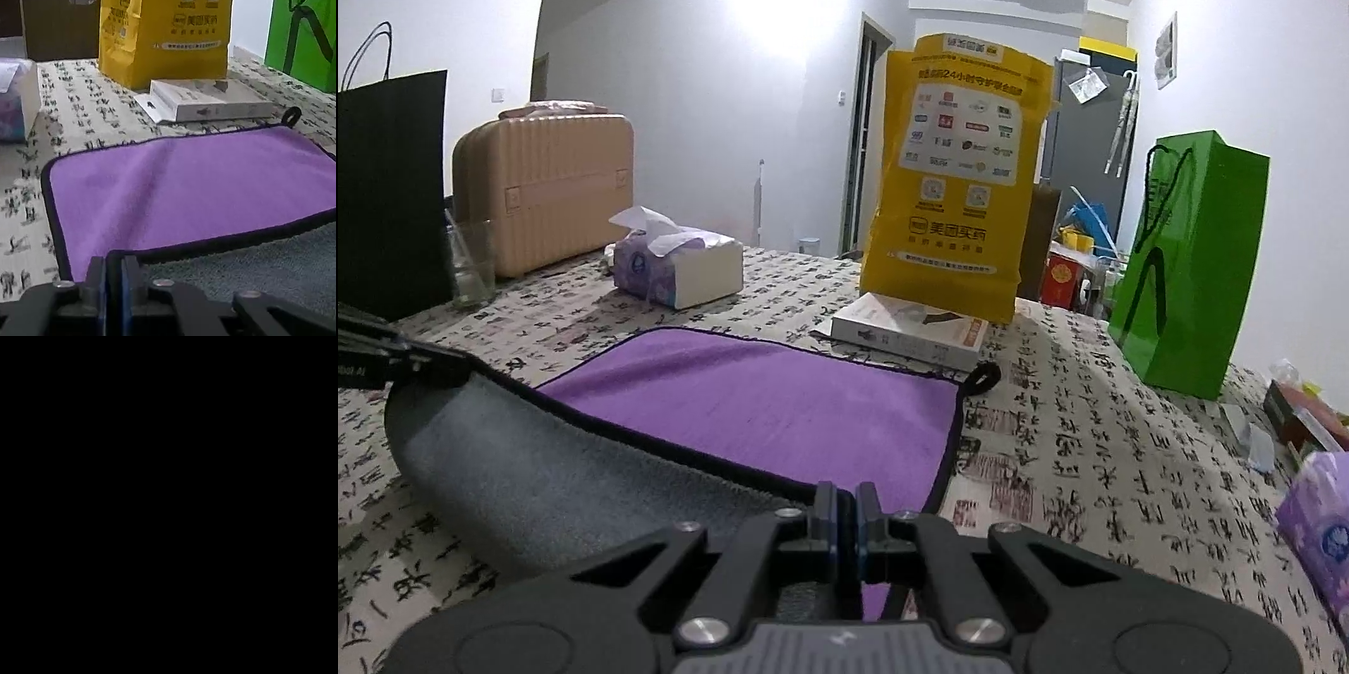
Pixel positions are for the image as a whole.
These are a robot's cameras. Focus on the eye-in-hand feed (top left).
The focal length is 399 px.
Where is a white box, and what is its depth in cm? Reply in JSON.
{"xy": [206, 97], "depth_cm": 45.1}
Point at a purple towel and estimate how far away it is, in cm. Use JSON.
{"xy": [184, 186], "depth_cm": 31.8}
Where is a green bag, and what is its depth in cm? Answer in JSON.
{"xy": [318, 10], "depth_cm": 55.9}
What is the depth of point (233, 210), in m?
0.29
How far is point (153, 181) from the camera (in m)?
0.32
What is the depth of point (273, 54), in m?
0.69
